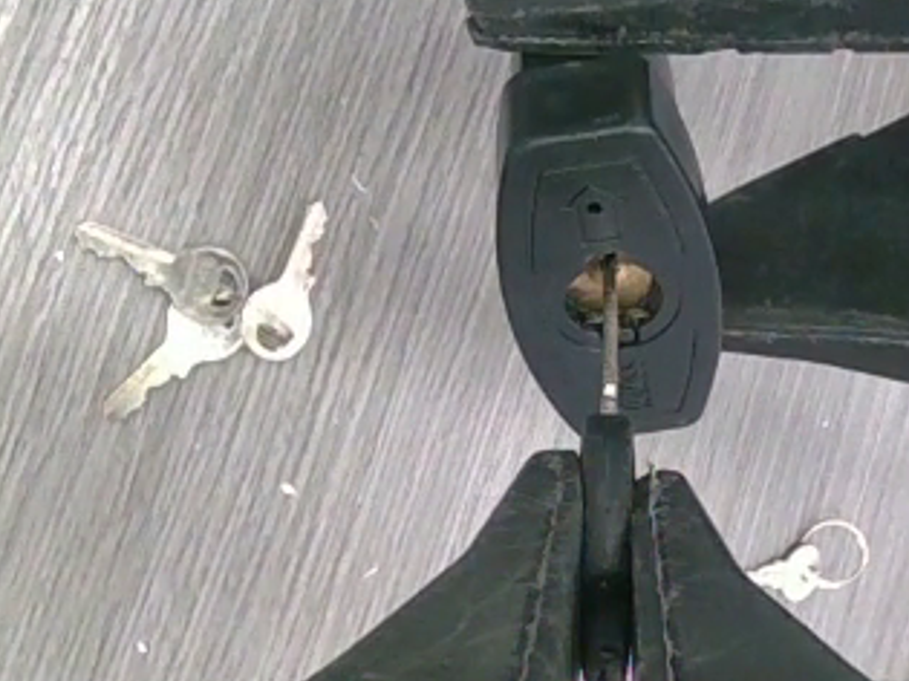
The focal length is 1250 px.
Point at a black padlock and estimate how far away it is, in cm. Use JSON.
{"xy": [601, 197], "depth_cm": 15.9}
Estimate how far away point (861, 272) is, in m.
0.202
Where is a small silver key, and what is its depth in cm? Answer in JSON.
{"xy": [203, 341], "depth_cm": 29.3}
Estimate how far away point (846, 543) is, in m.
0.437
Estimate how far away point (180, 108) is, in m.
0.286
